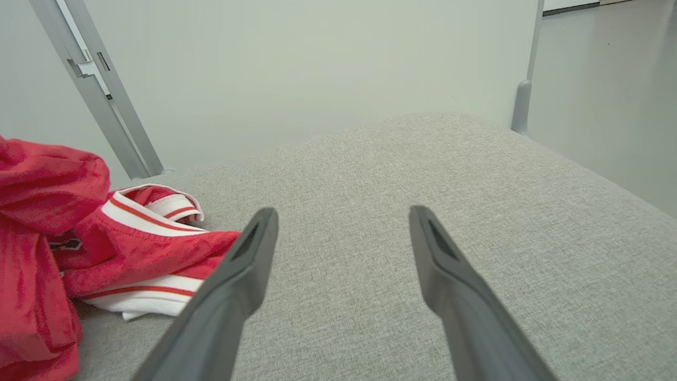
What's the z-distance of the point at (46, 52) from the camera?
Roughly 570 mm.
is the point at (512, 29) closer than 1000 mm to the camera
Yes.
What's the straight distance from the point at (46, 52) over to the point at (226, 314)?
Roughly 767 mm.
